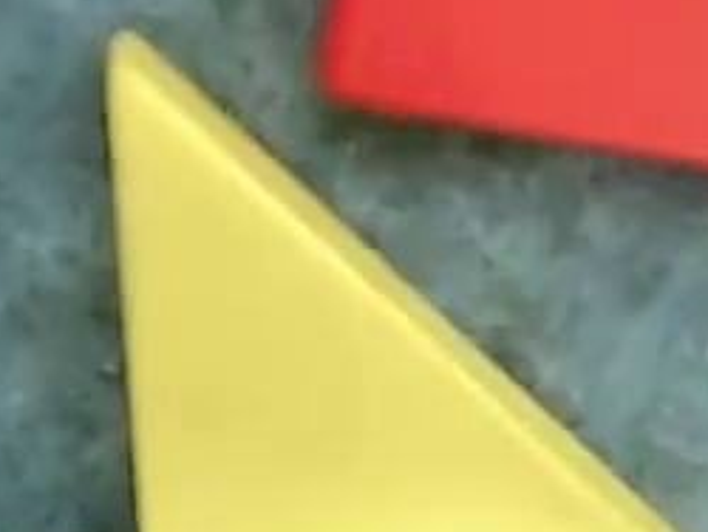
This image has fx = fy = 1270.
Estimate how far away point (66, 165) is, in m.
0.099
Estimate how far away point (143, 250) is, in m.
0.093
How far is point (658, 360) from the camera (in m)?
0.104
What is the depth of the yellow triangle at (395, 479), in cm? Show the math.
Physical size ≈ 3.9 cm
Edges: (136, 499), (605, 464)
Size in the image = √((605 - 136)² + (499 - 464)²) = 470 px
Depth = focal length × physical size / size in the image = 1270 × 3.9 / 470 = 10.5 cm
